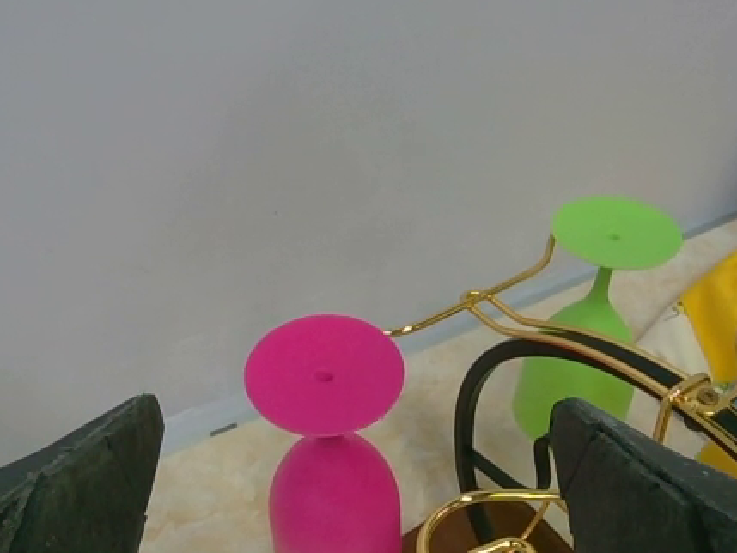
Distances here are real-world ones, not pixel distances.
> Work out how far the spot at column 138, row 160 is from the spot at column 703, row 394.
About 364 millimeters
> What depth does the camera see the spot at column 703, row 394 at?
About 263 millimeters
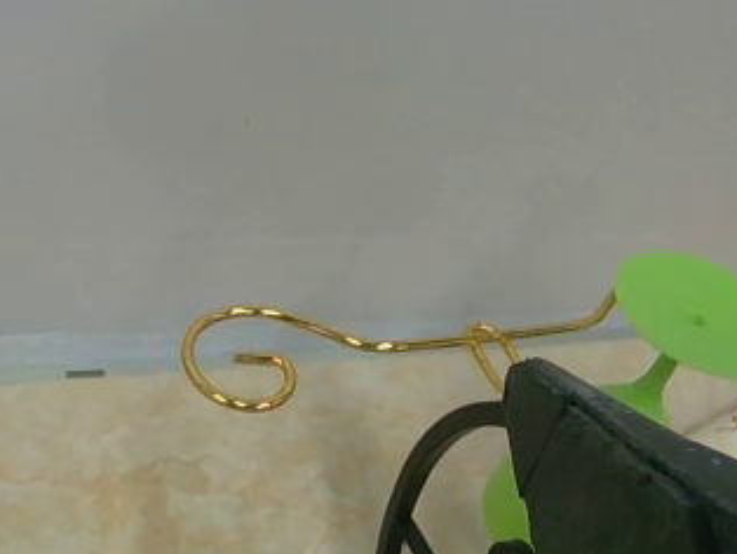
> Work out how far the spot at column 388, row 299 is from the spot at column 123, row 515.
About 251 millimeters
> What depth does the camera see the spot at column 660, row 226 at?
About 712 millimeters
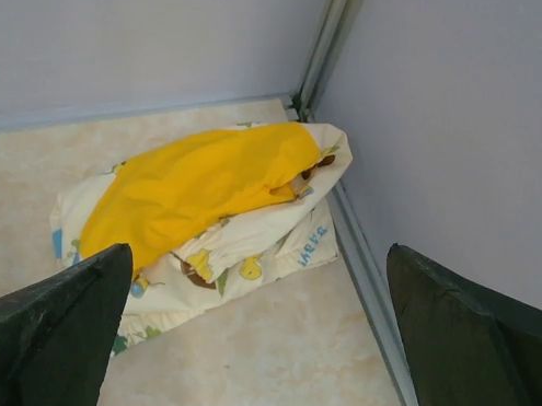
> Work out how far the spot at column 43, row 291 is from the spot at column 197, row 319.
About 389 millimeters
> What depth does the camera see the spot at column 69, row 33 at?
About 471 millimeters
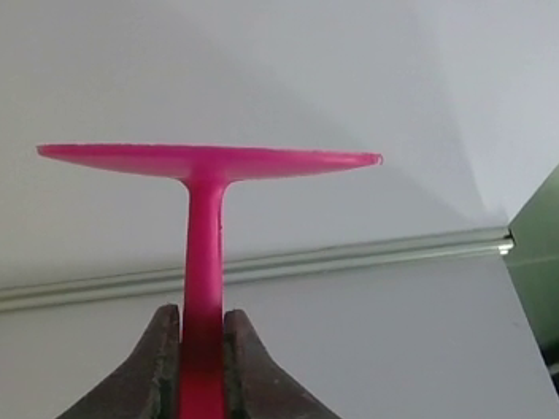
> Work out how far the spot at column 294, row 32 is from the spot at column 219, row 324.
About 467 millimeters
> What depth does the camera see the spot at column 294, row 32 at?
About 559 millimeters
